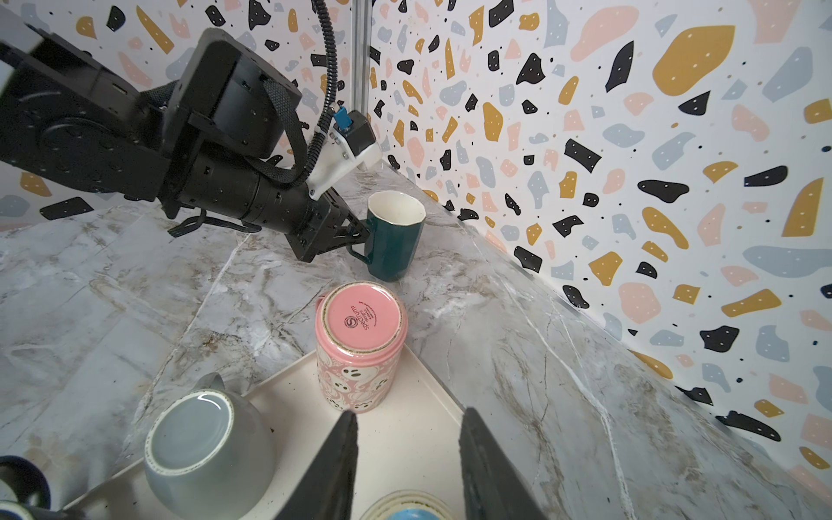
What is the depth gap between the gripper fingertips and the pink mug at pixel [359, 315], along the approach direction only (centimetres)?
Answer:
16.2 cm
how to center the jaws on the tray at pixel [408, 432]? left or right, up or down, how much
In centimetres, please.
Answer:
Right: 0.2 cm, down: 21.5 cm
tool tip to the teal mug at pixel [385, 264], distance please
In centimetres, please.
Answer:
32.9 cm
sideways offset the pink mug at pixel [359, 315] vs gripper
In centimetres, please.
Answer:
Left: 4.4 cm
What distance separates the tray from the camera (centimetres)?
Answer:
31.8 cm
